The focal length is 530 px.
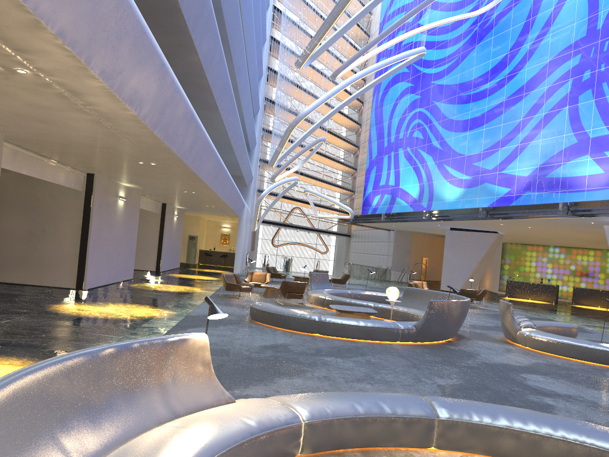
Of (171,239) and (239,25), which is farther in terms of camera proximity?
(171,239)

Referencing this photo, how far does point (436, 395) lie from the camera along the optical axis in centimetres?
713

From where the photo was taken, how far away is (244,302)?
1620cm

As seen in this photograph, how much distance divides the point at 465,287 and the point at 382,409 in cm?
2997

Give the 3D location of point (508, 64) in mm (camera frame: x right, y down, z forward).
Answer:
(10739, -9588, 27789)

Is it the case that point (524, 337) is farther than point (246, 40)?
No

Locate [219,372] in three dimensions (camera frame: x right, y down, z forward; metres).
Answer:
(-1.16, 1.73, 7.24)

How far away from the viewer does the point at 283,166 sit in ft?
99.3

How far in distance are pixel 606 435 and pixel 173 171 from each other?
36.4 ft

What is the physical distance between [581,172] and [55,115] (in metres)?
21.8

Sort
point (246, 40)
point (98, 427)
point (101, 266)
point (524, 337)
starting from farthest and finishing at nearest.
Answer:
1. point (246, 40)
2. point (101, 266)
3. point (524, 337)
4. point (98, 427)

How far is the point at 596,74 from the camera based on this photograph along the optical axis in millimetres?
22613

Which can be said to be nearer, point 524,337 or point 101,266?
point 524,337

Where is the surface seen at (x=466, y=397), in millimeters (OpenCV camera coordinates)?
(2210, 2054, 7189)

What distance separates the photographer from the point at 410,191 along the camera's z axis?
35.6 metres

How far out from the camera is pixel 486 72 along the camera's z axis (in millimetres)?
29347

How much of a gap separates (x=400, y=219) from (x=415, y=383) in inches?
1038

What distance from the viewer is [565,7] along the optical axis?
24500 mm

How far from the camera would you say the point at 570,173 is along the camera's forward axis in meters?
23.4

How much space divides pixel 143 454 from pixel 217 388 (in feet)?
4.31

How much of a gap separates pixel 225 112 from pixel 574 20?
17.1 meters

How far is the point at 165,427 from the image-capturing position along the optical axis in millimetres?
3810

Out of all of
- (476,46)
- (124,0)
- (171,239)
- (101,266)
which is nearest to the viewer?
(124,0)
